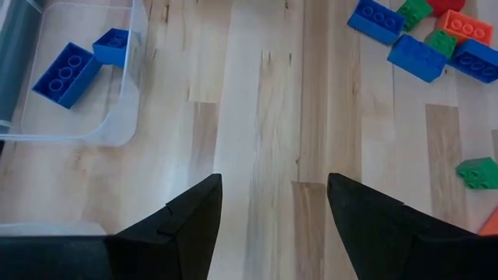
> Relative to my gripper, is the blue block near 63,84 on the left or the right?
left
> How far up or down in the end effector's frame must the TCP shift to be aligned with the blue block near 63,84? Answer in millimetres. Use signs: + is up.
23
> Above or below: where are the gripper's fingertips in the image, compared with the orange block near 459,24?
Below
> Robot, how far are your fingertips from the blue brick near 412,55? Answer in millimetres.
308
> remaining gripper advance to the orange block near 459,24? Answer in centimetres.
27
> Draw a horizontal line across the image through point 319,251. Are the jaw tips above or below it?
Above
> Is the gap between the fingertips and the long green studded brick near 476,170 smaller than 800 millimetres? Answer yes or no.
Yes
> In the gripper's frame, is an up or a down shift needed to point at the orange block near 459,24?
up
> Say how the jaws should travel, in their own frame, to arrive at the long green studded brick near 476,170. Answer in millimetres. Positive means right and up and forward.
[245, -72, 160]
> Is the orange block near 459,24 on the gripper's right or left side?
right
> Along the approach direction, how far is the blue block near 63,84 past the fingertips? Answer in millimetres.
169
